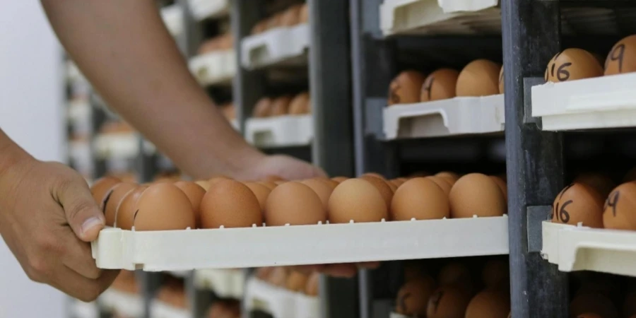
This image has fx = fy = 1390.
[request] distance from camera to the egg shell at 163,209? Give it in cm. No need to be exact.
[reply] Somewhere near 110 centimetres.
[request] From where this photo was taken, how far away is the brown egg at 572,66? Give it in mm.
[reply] About 1095 millimetres from the camera.
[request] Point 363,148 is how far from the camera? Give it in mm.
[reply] It's 1517 millimetres away.
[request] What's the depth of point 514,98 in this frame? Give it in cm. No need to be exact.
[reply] Point 514,98 sits about 114 centimetres away.
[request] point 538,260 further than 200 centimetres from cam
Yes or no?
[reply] No.
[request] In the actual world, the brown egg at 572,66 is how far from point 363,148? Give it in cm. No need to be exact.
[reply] Approximately 45 centimetres.
